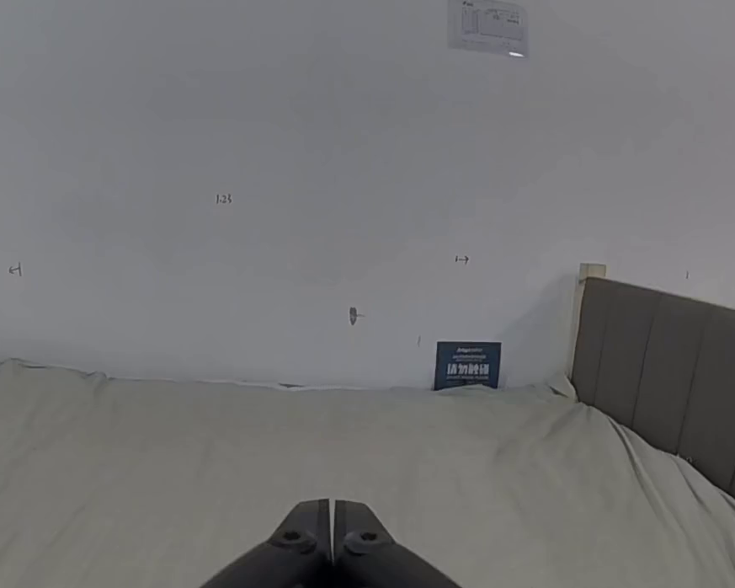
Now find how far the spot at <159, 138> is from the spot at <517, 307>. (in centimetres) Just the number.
104.6
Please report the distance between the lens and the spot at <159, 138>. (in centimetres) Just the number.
112.6
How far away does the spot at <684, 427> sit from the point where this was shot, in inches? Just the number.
26.9
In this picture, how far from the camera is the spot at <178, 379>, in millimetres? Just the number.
1209
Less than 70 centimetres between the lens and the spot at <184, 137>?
No
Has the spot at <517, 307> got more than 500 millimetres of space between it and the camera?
Yes
